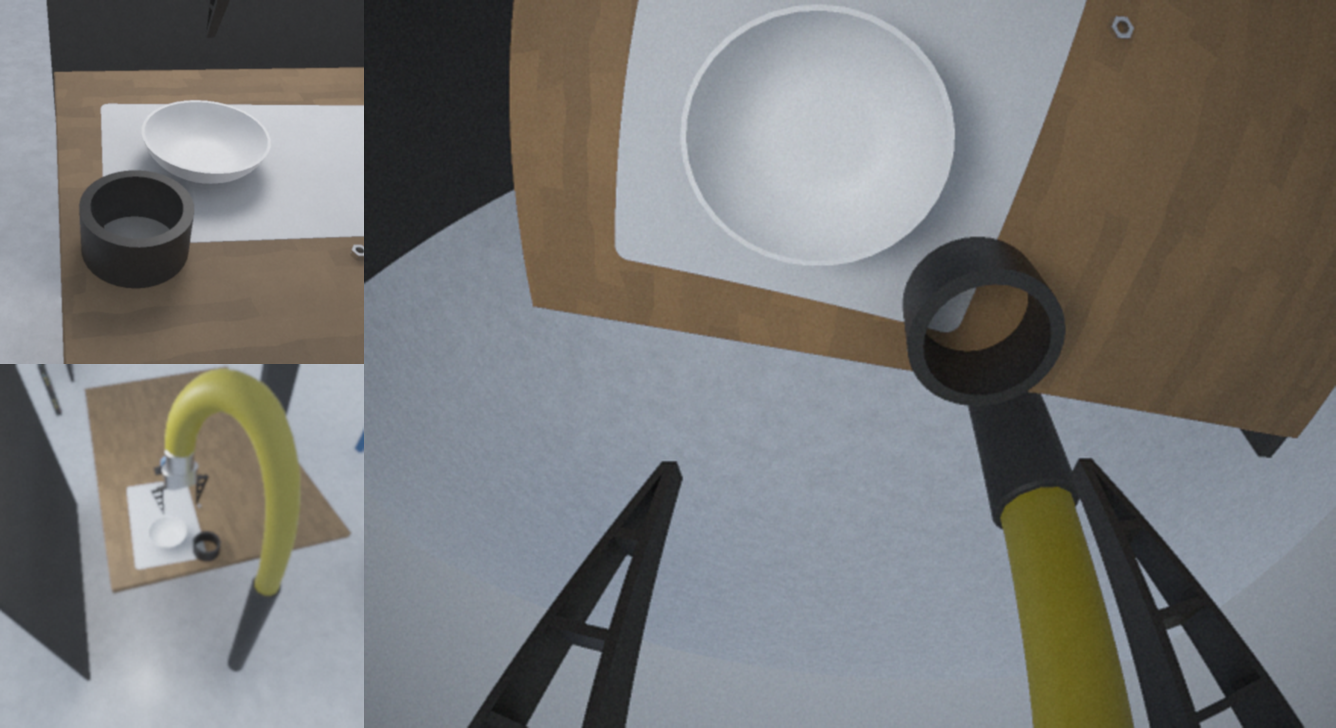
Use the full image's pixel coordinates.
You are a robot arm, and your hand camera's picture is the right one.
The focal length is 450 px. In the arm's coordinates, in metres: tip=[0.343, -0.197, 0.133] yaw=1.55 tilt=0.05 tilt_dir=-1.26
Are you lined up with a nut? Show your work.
Nut: at (1125, 24)
Going straight down, the gripper lands at: (877, 242)
Gap right in the picture ≈ 0.137 m
Gap up in the picture ≈ 0.140 m
Picture right, in the arm's axes = (cos(yaw), sin(yaw)) = (cos(1.55), sin(1.55)) = (0.021, 1.000)
Picture up, in the arm's axes = (-sin(yaw), cos(yaw)) = (-1.000, 0.021)
Move = gap right × picture right + gap up × picture up = 0.137 × (0.021, 1.000) + 0.140 × (-1.000, 0.021) = (-0.137, 0.140) m
Target = tip + move = (0.343, -0.197) + (-0.137, 0.140) = (0.206, -0.057) m
Length of the move = √((-0.137)² + 0.140²) = 0.196 m
Lined up (within 0.02 m)? 0.196 ≥ 0.02, so no
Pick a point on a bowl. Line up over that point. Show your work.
Bowl: at (817, 135)
Going straight down, the gripper lands at: (877, 242)
Gap right in the picture ≈ -0.034 m
Gap up in the picture ≈ 0.051 m
Picture right, in the arm's axes = (cos(yaw), sin(yaw)) = (cos(1.55), sin(1.55)) = (0.021, 1.000)
Picture up, in the arm's axes = (-sin(yaw), cos(yaw)) = (-1.000, 0.021)
Move = gap right × picture right + gap up × picture up = -0.034 × (0.021, 1.000) + 0.051 × (-1.000, 0.021) = (-0.052, -0.033) m
Target = tip + move = (0.343, -0.197) + (-0.052, -0.033) = (0.291, -0.230) m
Length of the move = √((-0.052)² + (-0.033)²) = 0.062 m
Already lined up (within 0.02 m)? 0.062 ≥ 0.02, so no
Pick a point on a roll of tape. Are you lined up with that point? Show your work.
Roll of tape: at (992, 364)
Going straight down, the gripper lands at: (877, 242)
Gap right in the picture ≈ 0.081 m
Gap up in the picture ≈ -0.087 m
Picture right, in the arm's axes = (cos(yaw), sin(yaw)) = (cos(1.55), sin(1.55)) = (0.021, 1.000)
Picture up, in the arm's axes = (-sin(yaw), cos(yaw)) = (-1.000, 0.021)
Move = gap right × picture right + gap up × picture up = 0.081 × (0.021, 1.000) + (-0.087) × (-1.000, 0.021) = (0.089, 0.079) m
Target = tip + move = (0.343, -0.197) + (0.089, 0.079) = (0.432, -0.118) m
Length of the move = √(0.089² + 0.079²) = 0.119 m
Lined up (within 0.02 m)? 0.119 ≥ 0.02, so no
